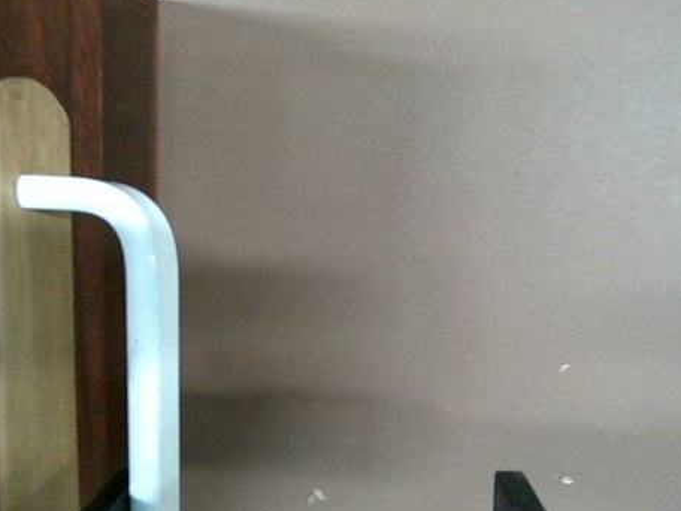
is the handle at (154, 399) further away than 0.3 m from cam No.
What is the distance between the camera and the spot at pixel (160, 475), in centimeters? I'd say 13 cm.
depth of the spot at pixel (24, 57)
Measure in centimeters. About 14 cm.
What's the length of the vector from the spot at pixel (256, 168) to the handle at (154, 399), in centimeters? The distance is about 17 cm.
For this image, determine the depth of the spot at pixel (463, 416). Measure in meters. The spot at pixel (463, 416) sits about 0.27 m away.
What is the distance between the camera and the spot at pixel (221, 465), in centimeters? Depth: 29 cm.
